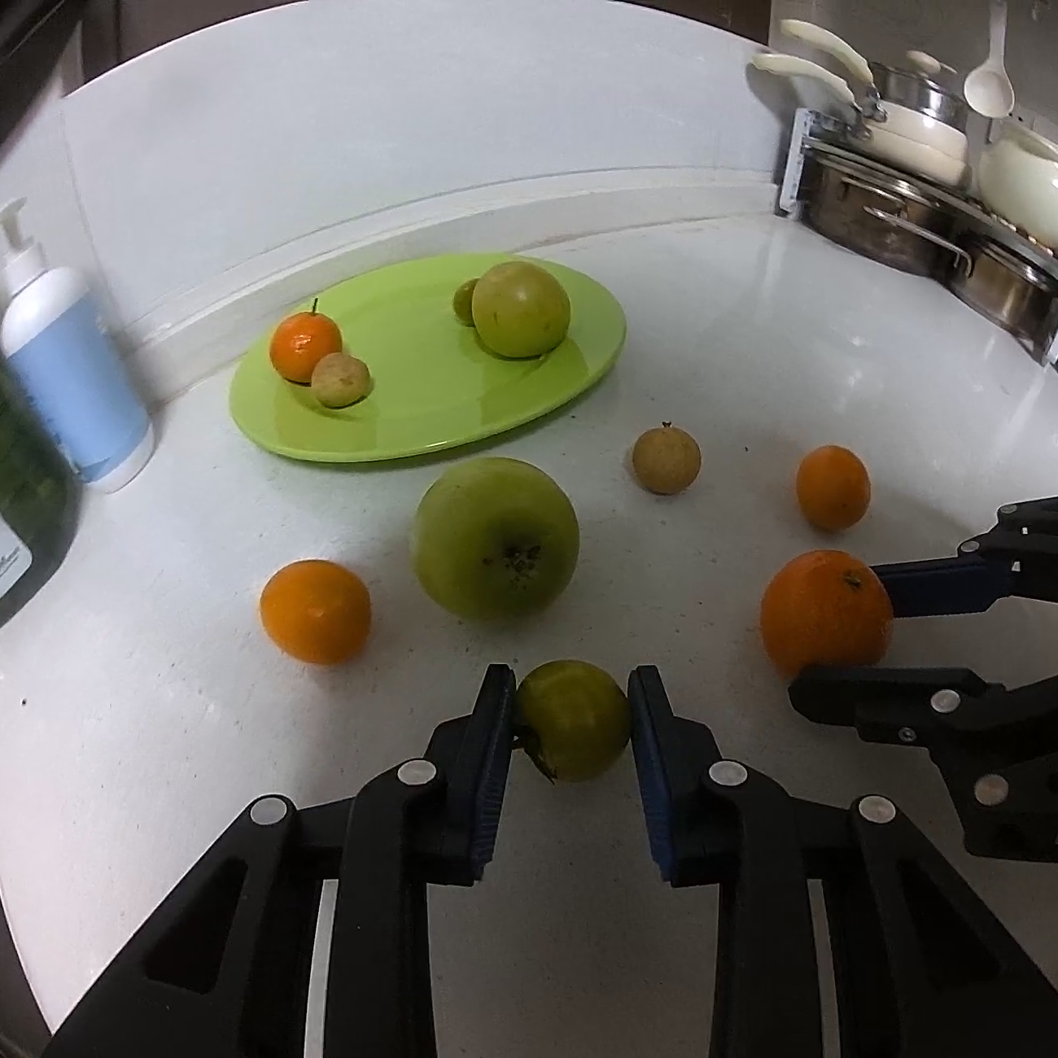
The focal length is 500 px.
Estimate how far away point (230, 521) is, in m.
0.19
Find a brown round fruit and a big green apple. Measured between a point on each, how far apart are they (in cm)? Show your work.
Brown round fruit: at (664, 458), depth ≈ 18.0 cm
Big green apple: at (496, 538), depth ≈ 13.1 cm
Gap in the image plane ≈ 6.2 cm
Depth gap = 18.0 − 13.1 = 4.9 cm
Distance = √(gap in the image plane² + depth gap²) = √(6.2² + 4.9²) = 7.9 cm
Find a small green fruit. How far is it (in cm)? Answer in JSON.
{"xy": [573, 720], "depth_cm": 10.4}
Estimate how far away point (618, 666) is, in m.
0.15
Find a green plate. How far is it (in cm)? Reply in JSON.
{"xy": [413, 421], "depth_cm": 20.5}
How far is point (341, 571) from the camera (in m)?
0.14
